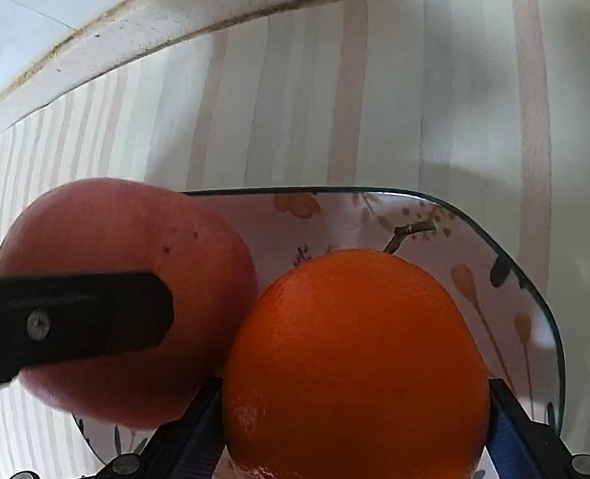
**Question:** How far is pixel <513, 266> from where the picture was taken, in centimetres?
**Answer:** 10.9

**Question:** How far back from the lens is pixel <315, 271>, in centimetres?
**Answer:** 9.7

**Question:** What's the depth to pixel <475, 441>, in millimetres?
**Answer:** 77

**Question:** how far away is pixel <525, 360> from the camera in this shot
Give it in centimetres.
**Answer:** 10.8

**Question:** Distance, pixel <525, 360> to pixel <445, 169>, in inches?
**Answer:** 3.2

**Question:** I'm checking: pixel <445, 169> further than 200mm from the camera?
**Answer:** No

